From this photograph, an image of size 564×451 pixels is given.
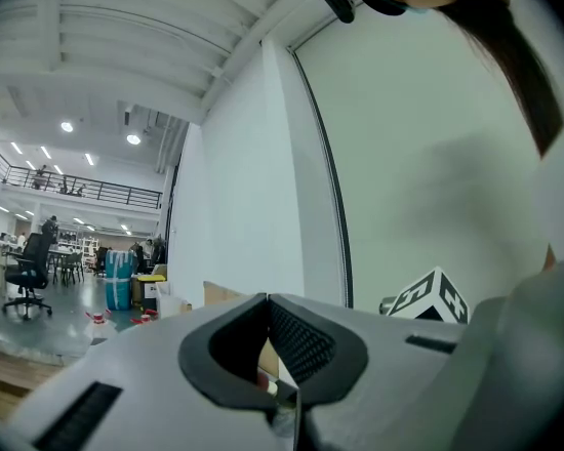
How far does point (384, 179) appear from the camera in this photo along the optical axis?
1.569 ft

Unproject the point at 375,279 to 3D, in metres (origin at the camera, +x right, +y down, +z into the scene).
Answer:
(0.309, 0.176, 0.459)

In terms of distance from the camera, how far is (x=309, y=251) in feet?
1.312

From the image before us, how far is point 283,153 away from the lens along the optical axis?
460mm

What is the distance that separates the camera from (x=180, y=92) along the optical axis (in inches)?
47.65

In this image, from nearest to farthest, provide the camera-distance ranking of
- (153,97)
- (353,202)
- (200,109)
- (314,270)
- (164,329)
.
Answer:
(164,329) < (314,270) < (353,202) < (153,97) < (200,109)

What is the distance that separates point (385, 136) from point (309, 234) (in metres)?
0.475

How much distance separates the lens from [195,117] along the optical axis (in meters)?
1.419

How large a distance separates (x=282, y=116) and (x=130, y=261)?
3.042m

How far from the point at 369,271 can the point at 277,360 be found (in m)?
0.394

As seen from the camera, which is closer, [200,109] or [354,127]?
[354,127]

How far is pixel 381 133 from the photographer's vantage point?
1.585 ft

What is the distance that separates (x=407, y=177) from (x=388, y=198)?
3.77 inches

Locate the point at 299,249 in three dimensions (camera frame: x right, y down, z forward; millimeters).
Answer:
(45, 60, 379)

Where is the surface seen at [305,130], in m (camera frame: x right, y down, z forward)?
(0.097, -0.373, 0.549)

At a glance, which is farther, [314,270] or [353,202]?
[353,202]

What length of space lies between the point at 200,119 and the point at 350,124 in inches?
69.75

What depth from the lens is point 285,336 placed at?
0.283 ft

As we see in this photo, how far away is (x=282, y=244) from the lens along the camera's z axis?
420 millimetres

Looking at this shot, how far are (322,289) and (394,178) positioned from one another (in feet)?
1.408

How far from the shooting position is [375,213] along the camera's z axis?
488 mm

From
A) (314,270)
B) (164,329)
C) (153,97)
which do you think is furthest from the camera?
(153,97)

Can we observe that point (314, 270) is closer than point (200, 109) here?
Yes
